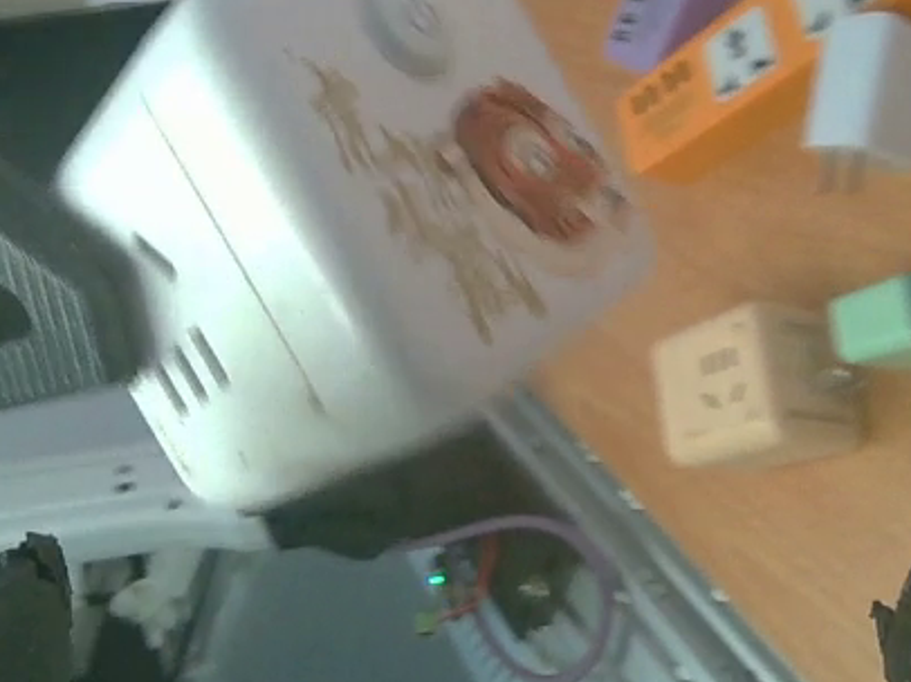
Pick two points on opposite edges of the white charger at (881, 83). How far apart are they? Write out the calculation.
Physical span ≈ 5.5 cm
Endpoints: (867, 167), (893, 14)
Span in the image = √((893 − 867)² + (167 − 14)²) = 155 px
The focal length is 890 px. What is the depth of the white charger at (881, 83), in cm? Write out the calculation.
Distance from the camera = focal length × physical span ÷ span in the image = 890 × 5.5 ÷ 155 = 31.6 cm
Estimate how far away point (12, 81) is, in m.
0.164
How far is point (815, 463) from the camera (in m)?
0.365
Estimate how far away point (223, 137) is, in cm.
9.4
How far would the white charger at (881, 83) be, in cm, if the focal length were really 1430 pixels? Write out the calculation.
Distance from the camera = focal length × physical span ÷ span in the image = 1430 × 5.5 ÷ 155 = 50.7 cm
